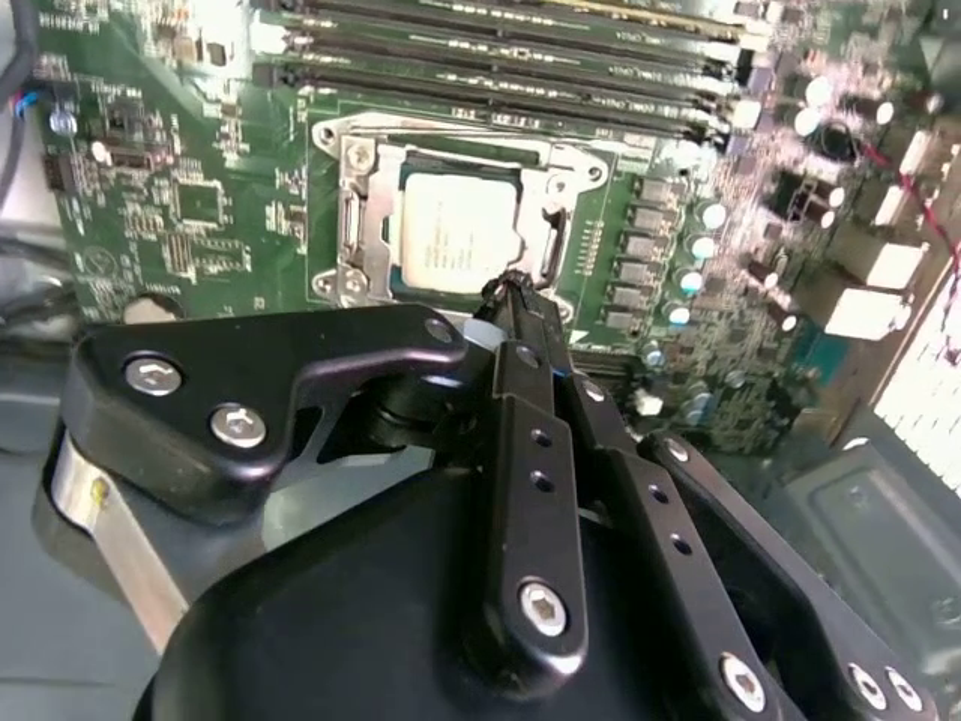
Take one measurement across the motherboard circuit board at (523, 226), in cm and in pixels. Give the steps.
Real size ≈ 30.9 cm
Edges: (63, 226), (915, 226)
Apparent size = 915 - 63 = 852 px
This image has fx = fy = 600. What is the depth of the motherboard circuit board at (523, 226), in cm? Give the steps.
Depth = focal length * real size / apparent size = 600 * 30.9 / 852 = 21.8 cm
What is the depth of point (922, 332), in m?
0.21
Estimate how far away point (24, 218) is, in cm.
23.2
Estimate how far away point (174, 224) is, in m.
0.22
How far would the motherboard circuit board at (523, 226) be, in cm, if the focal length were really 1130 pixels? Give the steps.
Depth = focal length * real size / apparent size = 1130 * 30.9 / 852 = 41.0 cm
